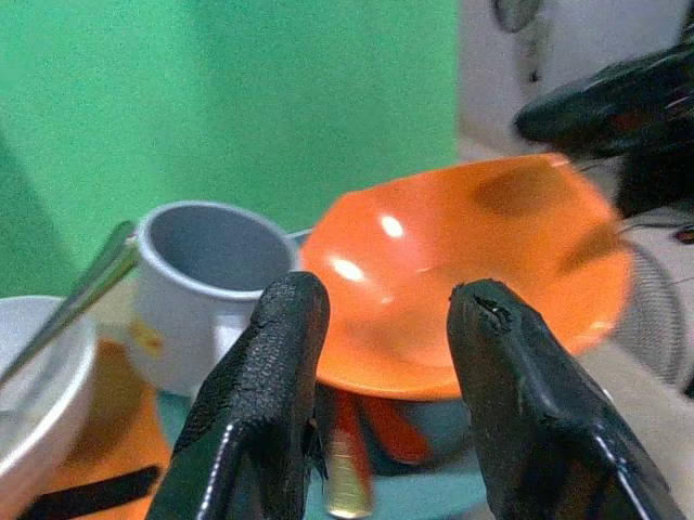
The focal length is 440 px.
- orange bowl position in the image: (455, 271)
